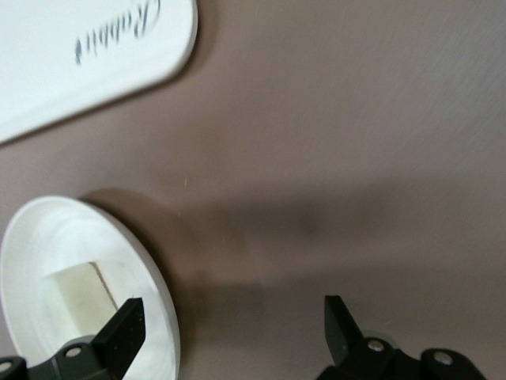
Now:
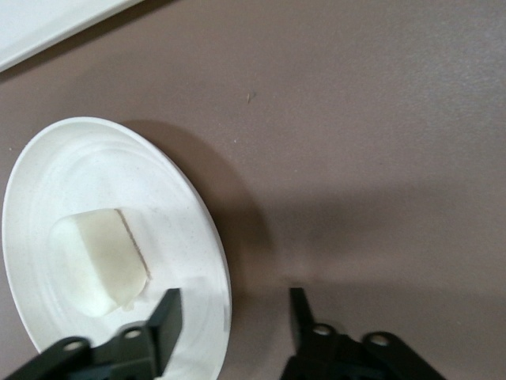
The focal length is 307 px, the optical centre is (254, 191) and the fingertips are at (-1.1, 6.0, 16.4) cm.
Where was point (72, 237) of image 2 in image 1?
[53, 292]
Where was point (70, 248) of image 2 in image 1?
[52, 302]
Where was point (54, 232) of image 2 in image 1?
[40, 288]
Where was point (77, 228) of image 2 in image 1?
[58, 284]
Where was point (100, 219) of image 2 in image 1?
[77, 274]
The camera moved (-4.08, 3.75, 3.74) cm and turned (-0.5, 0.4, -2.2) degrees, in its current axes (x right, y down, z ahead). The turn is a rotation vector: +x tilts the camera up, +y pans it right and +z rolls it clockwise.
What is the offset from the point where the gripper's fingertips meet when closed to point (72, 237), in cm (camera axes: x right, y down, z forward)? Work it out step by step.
Same point in image 1: (53, 292)
Lens distortion: small
With the camera's turn undone = (53, 292) rotated by (0.5, -0.4, 2.2) degrees = (47, 282)
Parallax in y = 282 − 237 = 45 px
Pixels from centre = 282 − 191 = 91 px
Depth = (focal length × move down − pixels from centre × move ahead) ÷ parallax = (307 × 3.75 − 91 × 3.74) ÷ 45 = (1151.25 − 340.34) ÷ 45 = 810.91 ÷ 45 = 18.0 cm
Right of the camera = (x − centre x) × depth ÷ focal length = (72 − 254) × 18.0 ÷ 307 = -10.7 cm
Down from the camera = (y − centre y) × depth ÷ focal length = (237 − 191) × 18.0 ÷ 307 = 2.7 cm
Offset = (right, down, depth) − fingertips = (-10.7, 2.7, 18.0) − (-1.1, 6.0, 16.4) = (-9.6, -3.3, 1.6) cm
Would closing now pinch that exact spot? no
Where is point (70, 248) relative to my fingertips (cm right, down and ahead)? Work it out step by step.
Same point in image 1: (52, 302)
Lens distortion: small
With the camera's turn undone = (52, 302) rotated by (0.5, -0.4, 2.2) degrees = (45, 292)
Parallax in y = 292 − 248 = 44 px
Pixels from centre = 292 − 191 = 101 px
Depth = (focal length × move down − pixels from centre × move ahead) ÷ parallax = (307 × 3.75 − 101 × 3.74) ÷ 44 = (1151.25 − 377.74) ÷ 44 = 773.51 ÷ 44 = 17.6 cm
Right of the camera = (x − centre x) × depth ÷ focal length = (70 − 254) × 17.6 ÷ 307 = -10.5 cm
Down from the camera = (y − centre y) × depth ÷ focal length = (248 − 191) × 17.6 ÷ 307 = 3.3 cm
Offset = (right, down, depth) − fingertips = (-10.5, 3.3, 17.6) − (-1.1, 6.0, 16.4) = (-9.4, -2.7, 1.2) cm
Would closing now pinch that exact spot? no
